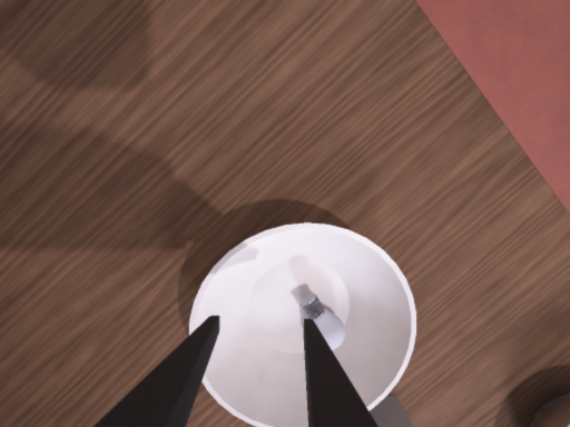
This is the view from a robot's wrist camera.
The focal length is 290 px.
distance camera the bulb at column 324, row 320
about 17.6 centimetres
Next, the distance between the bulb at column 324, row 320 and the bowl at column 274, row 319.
about 3.6 centimetres
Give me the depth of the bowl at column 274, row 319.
about 19.4 centimetres
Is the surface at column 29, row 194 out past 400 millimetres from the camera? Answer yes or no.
no
